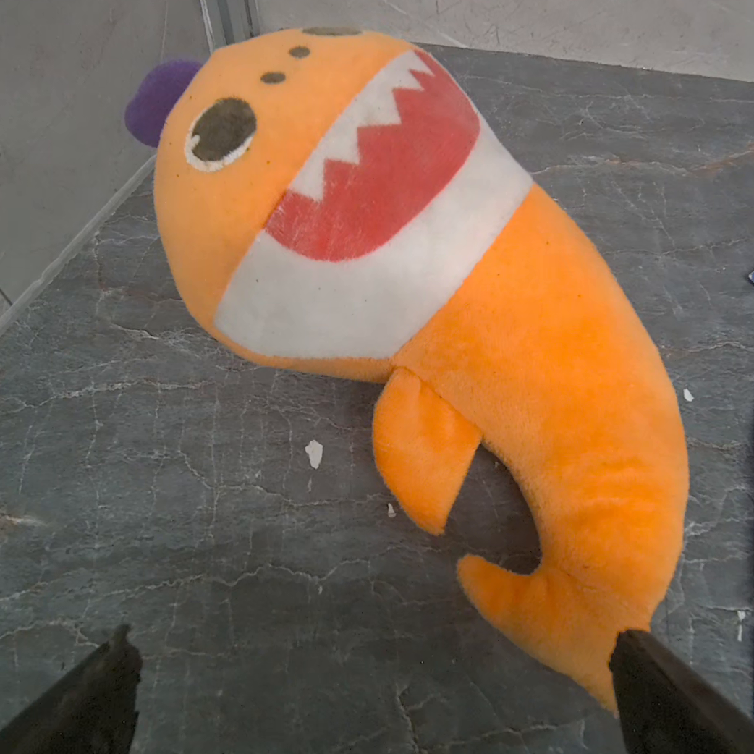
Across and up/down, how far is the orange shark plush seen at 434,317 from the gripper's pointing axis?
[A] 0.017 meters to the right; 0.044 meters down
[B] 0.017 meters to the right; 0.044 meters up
B
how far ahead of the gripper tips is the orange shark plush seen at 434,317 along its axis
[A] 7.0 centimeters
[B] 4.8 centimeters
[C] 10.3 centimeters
A
